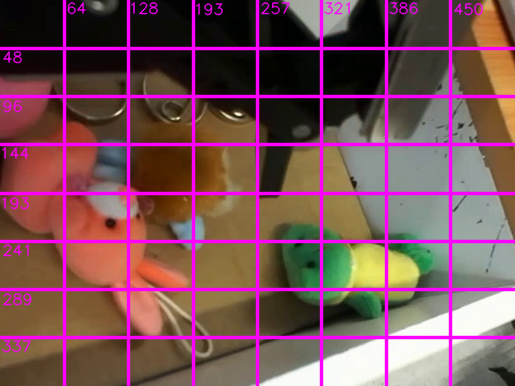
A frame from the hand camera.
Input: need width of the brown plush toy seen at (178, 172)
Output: Approximately 45 millimetres
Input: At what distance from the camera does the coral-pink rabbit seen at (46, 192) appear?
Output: Approximately 175 millimetres
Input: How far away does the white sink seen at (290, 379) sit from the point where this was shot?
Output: Approximately 138 millimetres
